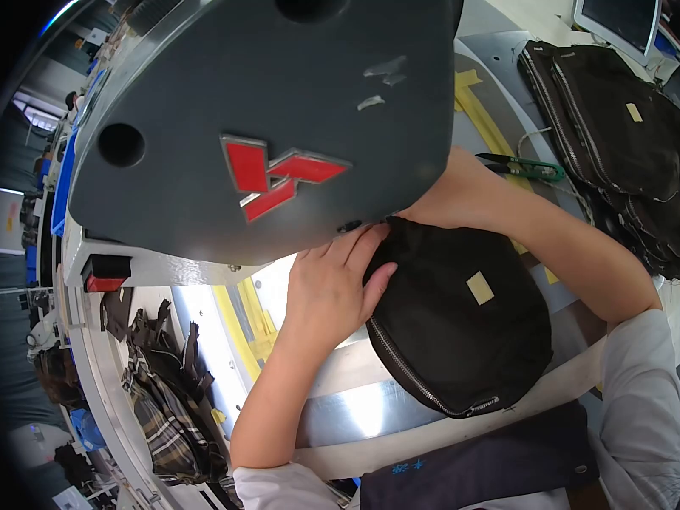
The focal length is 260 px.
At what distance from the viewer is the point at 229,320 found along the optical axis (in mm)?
322

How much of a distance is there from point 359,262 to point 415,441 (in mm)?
228

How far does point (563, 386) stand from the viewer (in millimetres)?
197

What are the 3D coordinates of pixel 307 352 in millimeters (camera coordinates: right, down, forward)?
(-31, 88, 226)

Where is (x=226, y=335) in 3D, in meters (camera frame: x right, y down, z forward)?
(-0.157, 0.108, 0.323)

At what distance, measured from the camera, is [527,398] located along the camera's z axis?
212mm

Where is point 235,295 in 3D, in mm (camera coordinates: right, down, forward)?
(-139, 52, 321)

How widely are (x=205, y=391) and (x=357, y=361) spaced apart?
0.869 ft

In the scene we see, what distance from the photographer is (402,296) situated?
9.94 inches

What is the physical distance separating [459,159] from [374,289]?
13.6 centimetres

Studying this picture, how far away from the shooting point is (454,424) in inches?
9.20

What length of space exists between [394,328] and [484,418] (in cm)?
16.2

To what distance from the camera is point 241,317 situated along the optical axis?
0.315m

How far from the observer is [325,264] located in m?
0.226

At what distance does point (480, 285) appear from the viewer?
22.9cm

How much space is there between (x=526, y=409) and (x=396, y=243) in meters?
0.259

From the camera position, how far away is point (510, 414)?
8.52 inches
